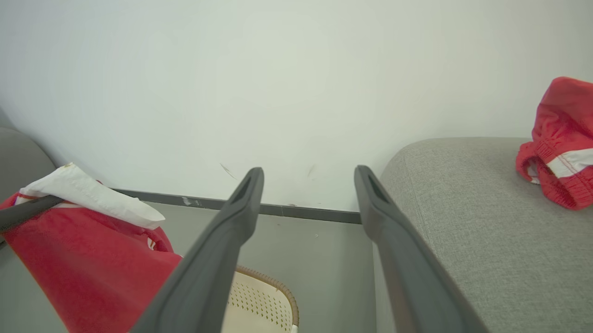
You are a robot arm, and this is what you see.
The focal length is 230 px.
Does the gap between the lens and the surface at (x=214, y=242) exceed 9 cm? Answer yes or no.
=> no
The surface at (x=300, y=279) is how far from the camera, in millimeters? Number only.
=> 556
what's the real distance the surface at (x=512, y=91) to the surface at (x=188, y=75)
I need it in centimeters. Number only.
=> 64.1
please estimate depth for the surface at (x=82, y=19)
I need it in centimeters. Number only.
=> 49.4
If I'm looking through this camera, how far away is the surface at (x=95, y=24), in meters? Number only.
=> 0.494
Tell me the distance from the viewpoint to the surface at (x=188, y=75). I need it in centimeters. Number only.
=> 51.6
